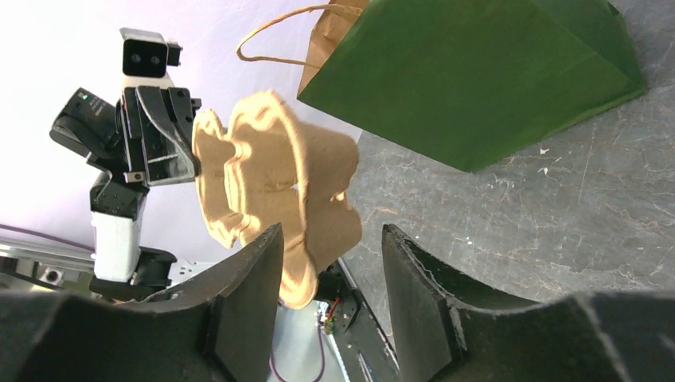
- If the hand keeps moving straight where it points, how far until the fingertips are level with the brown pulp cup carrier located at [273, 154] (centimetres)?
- 6.8 cm.
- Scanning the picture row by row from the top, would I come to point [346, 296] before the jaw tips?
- No.
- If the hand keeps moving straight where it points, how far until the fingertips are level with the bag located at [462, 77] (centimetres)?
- 20.5 cm.
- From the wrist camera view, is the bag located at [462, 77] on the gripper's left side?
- No.
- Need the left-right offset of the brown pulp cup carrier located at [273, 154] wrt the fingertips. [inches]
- About 1.4 in to the left.
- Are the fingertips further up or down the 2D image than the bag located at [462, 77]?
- The fingertips are further down in the 2D image.
